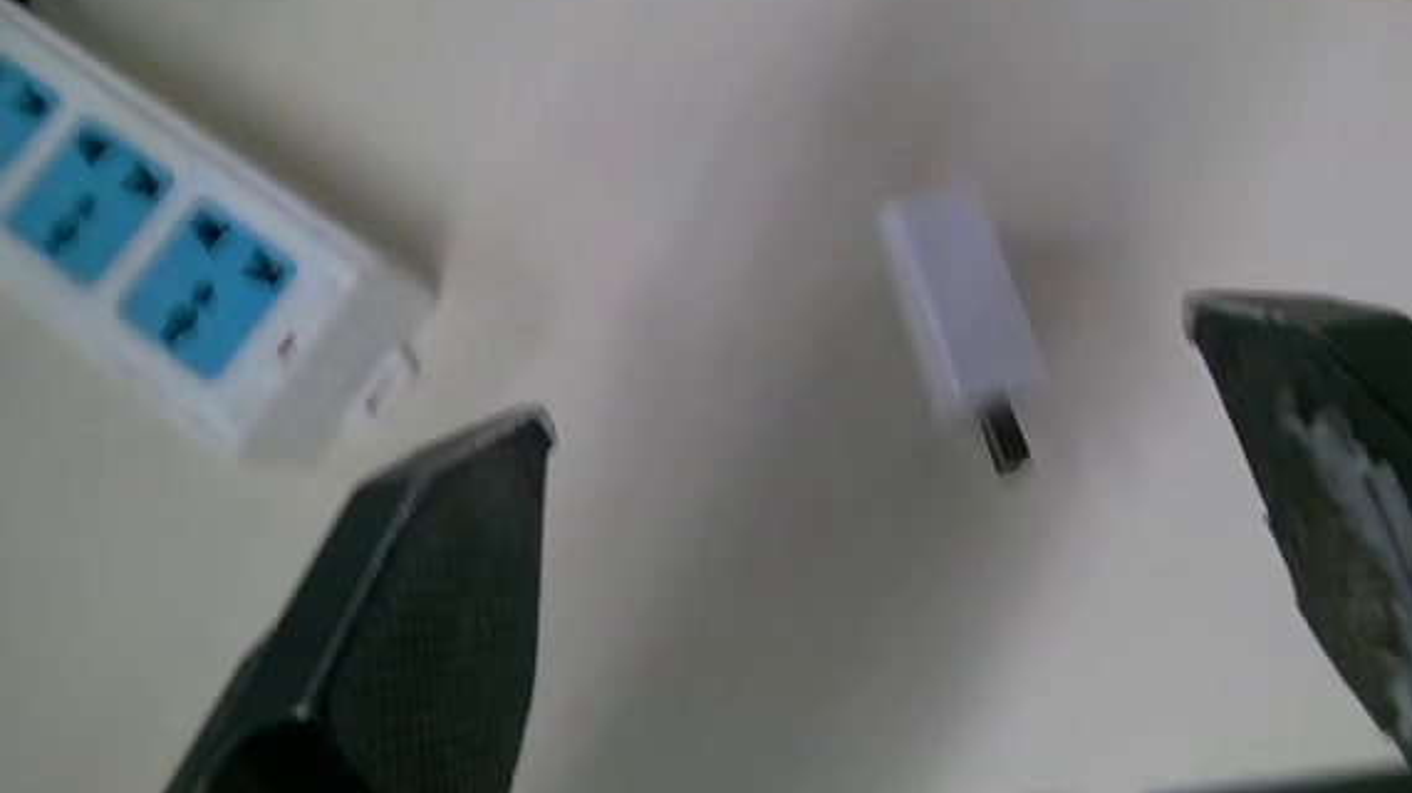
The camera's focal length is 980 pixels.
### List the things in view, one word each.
Strip, plug, gripper

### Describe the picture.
Two dark gripper fingers reach over a pale surface holding a white power strip with blue sockets and a small white block with a dark metal-looking tip.

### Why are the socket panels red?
The socket panels are blue, not red.

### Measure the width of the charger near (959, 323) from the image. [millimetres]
Around 28 millimeters.

